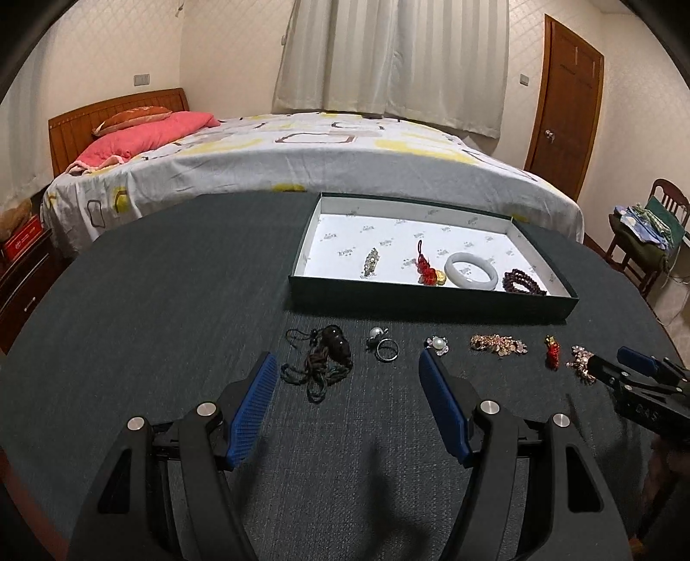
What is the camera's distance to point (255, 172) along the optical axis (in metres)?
0.537

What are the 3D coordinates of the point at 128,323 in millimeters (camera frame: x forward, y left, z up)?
(204, 231, -36)

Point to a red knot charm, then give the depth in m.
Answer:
(424, 268), 0.287 m

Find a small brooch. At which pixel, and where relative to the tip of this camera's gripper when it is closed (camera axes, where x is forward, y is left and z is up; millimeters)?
(371, 261), offset (165, -25, 66)

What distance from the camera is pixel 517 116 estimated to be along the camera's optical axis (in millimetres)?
1436

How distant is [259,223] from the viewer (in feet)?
1.253

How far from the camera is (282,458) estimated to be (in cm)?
13.8

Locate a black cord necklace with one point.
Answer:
[321, 360]

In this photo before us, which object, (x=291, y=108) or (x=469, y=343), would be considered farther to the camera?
(x=291, y=108)

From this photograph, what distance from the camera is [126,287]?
0.245 m

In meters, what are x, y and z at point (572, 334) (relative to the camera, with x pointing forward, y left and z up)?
(0.229, -0.268, -0.055)

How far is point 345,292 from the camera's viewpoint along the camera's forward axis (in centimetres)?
22.7

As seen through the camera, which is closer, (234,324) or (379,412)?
(379,412)

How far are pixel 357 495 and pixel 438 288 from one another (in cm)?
17.3

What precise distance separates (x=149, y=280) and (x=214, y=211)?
215 mm

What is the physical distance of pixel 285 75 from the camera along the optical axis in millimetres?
1358

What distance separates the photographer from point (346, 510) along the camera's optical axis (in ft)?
0.377

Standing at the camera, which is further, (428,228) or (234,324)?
(428,228)

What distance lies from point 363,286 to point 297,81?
6.152 feet

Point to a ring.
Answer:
(387,349)

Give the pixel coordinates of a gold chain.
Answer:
(498, 344)

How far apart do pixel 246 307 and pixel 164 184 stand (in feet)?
1.863

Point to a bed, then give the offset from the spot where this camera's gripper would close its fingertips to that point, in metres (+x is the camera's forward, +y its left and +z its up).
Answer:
(301, 151), offset (0.392, 0.104, 0.339)
